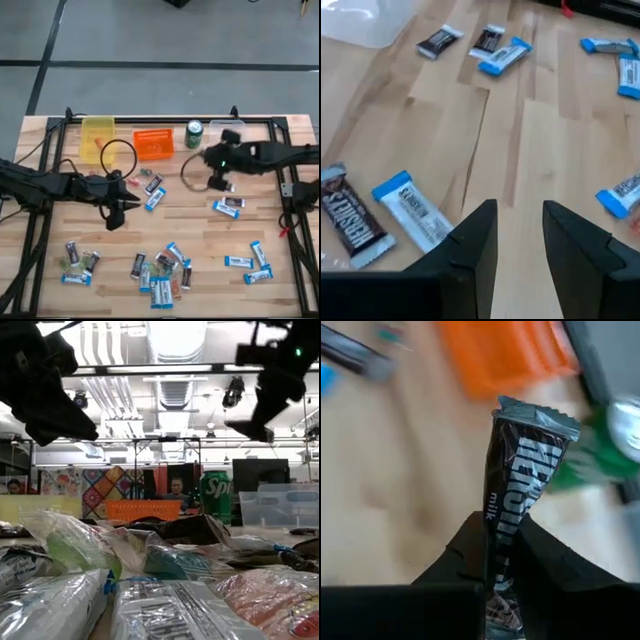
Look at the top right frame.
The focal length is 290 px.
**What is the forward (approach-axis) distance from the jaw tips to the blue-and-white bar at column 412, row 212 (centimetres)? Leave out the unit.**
10.0

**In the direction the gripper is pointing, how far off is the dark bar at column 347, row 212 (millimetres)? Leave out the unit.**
94

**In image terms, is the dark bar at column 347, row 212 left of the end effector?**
yes

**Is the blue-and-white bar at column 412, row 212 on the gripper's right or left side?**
left

